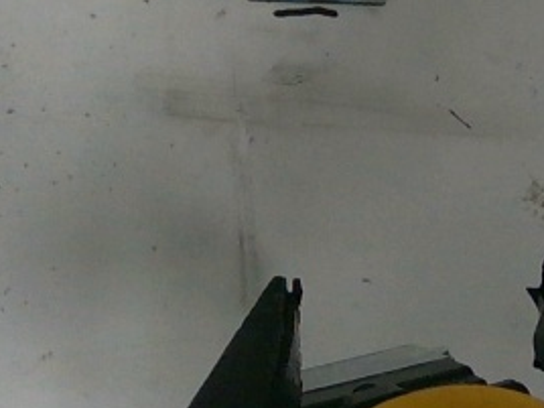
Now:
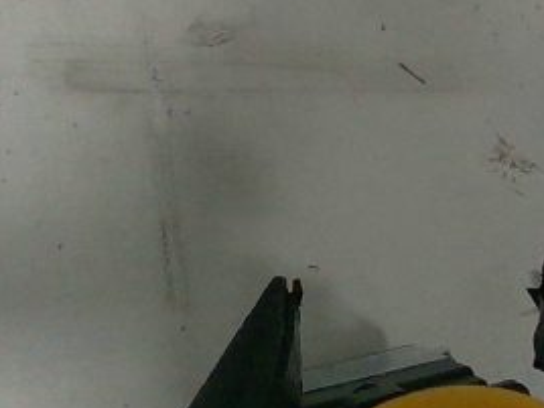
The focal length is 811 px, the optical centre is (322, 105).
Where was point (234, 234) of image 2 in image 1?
[300, 247]
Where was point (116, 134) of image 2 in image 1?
[206, 156]
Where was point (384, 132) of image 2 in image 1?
[433, 169]
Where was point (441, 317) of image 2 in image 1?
[473, 331]
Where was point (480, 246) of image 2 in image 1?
[510, 272]
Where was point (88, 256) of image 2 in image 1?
[177, 258]
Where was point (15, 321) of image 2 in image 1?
[113, 308]
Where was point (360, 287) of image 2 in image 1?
[405, 300]
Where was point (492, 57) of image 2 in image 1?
[530, 109]
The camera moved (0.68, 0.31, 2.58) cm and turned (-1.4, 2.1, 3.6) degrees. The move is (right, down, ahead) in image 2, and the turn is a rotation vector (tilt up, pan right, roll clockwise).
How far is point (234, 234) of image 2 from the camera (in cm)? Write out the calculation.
In image 1: (300, 247)
Lens distortion: small
With the camera's turn undone = (300, 247) rotated by (1.4, -2.1, -3.6) degrees = (279, 229)
Disparity in x = 279 - 234 = 45 px
Pixels from centre = 279 - 322 = -43 px
Depth = (focal length * move right - pixels from centre * move ahead) / disparity = (811 * 0.68 - (-43) * 2.58) / 45 = (551.48 - (-110.94)) / 45 = 662.42 / 45 = 14.7 cm
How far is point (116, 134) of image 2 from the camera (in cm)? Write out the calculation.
In image 1: (206, 156)
Lens distortion: small
With the camera's turn undone = (206, 156) rotated by (1.4, -2.1, -3.6) degrees = (179, 145)
Disparity in x = 179 - 116 = 63 px
Pixels from centre = 179 - 322 = -143 px
Depth = (focal length * move right - pixels from centre * move ahead) / disparity = (811 * 0.68 - (-143) * 2.58) / 63 = (551.48 - (-368.94)) / 63 = 920.42 / 63 = 14.6 cm
